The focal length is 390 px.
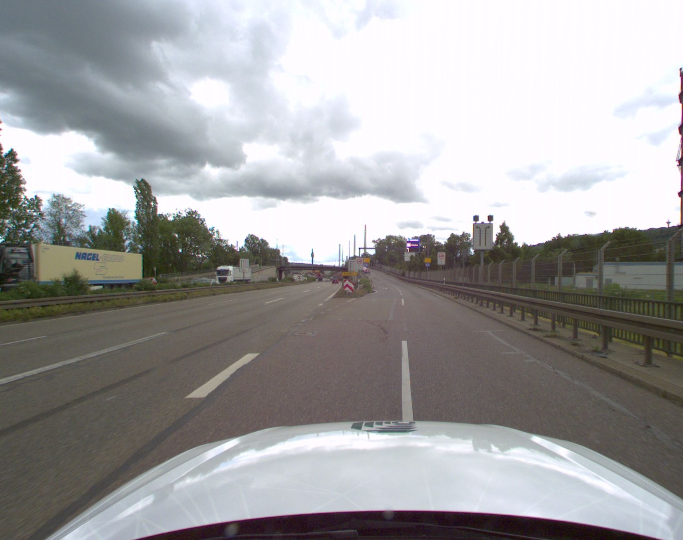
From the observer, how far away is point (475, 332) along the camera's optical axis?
10347mm

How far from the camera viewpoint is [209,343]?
9.61 metres

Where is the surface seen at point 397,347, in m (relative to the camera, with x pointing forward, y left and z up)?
(8.19, -1.22, -1.62)

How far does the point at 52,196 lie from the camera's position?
59652mm

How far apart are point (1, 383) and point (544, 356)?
8814 mm

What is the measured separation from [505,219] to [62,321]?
2502 cm

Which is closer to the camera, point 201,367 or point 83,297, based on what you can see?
point 201,367

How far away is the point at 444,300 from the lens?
25856 millimetres

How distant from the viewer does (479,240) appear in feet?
80.5

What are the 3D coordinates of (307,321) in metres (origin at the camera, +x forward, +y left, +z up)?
(13.74, 1.07, -1.75)

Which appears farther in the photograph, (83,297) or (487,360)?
(83,297)

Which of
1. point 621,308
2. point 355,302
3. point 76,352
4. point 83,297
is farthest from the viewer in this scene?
point 355,302

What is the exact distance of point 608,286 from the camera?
8.74 m

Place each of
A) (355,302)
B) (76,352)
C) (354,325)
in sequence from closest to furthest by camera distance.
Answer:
(76,352) → (354,325) → (355,302)

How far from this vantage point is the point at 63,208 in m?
58.8

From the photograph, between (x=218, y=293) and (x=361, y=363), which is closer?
(x=361, y=363)

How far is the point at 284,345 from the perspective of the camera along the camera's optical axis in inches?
344

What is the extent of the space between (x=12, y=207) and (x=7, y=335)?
141 ft

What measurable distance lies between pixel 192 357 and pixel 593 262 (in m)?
9.62

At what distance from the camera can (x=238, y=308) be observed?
20.6 metres

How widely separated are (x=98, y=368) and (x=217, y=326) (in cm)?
595

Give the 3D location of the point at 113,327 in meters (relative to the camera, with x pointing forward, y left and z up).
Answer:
(13.72, 7.38, -1.85)

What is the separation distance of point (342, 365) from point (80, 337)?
8.50 metres
